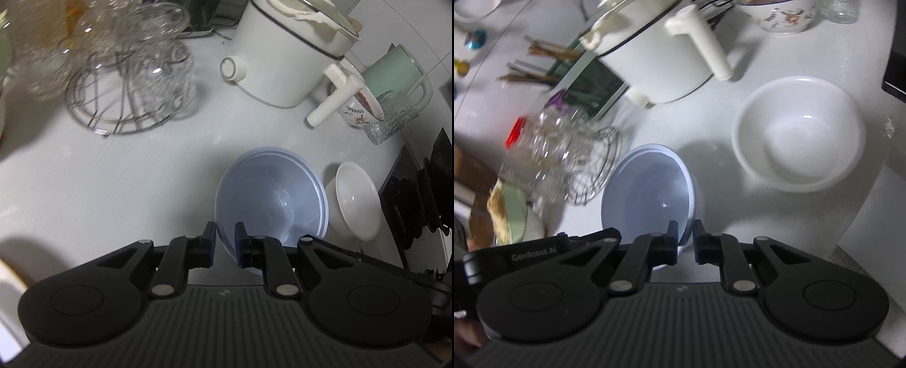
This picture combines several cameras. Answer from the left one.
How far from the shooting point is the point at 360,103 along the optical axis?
33.2 centimetres

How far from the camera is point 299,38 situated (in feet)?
0.680

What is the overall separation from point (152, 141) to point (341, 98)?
0.262 m

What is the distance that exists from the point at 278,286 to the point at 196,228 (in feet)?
0.503

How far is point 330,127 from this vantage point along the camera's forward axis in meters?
0.376

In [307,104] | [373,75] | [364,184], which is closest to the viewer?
[364,184]

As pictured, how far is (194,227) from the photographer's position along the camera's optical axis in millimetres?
208

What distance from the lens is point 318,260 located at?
77 mm

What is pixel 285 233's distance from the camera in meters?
0.209

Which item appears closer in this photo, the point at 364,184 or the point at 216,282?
the point at 216,282

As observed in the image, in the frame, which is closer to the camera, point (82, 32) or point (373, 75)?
point (82, 32)

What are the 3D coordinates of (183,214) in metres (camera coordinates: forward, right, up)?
(0.209, -0.042, -0.037)

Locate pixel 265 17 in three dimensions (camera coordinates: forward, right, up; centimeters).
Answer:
(21.0, 5.1, 20.5)

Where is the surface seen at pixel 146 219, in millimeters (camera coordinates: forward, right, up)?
(193, -77, -40)

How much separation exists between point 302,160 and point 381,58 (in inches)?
21.95

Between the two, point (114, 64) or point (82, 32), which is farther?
point (114, 64)

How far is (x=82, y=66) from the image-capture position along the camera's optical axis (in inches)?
8.82

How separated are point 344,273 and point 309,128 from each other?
32.4 cm

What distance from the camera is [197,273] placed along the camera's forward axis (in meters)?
0.190

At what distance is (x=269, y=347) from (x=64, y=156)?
244 mm

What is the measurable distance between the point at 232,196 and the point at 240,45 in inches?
8.86

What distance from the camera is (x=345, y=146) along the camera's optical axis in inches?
14.63

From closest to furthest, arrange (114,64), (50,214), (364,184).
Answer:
(50,214), (114,64), (364,184)
